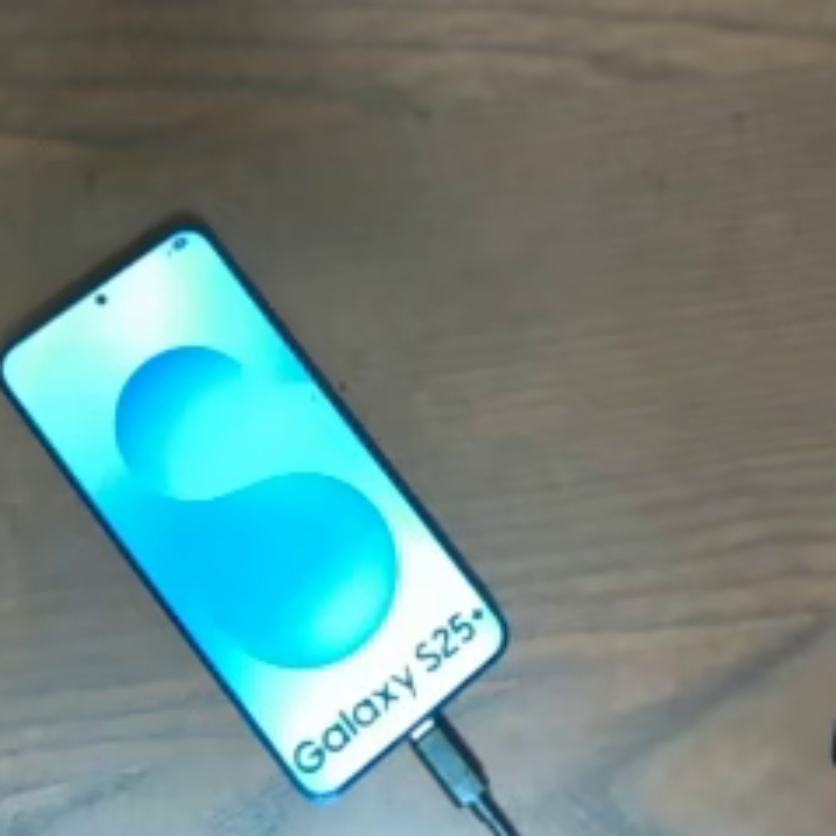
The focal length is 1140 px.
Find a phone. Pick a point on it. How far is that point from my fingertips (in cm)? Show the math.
Where the fingertips would meet: pixel (351, 697), depth ~ 9.5 cm
Phone: pixel (327, 603), depth ~ 31.9 cm
Ahead = object depth - fingertip depth = 31.9 - 9.5 = 22.4 cm
Right of the fingertips ~ -0.9 cm
Down from the fingertips ~ 5.3 cm
Total distance = sqrt(ahead**2 + right**2 + down**2) = sqrt(22.4**2 + (-0.9)**2 + 5.3**2) = 23.0 cm
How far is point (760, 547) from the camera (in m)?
0.353
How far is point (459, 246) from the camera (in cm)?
36.0
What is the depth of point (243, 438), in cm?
32.6
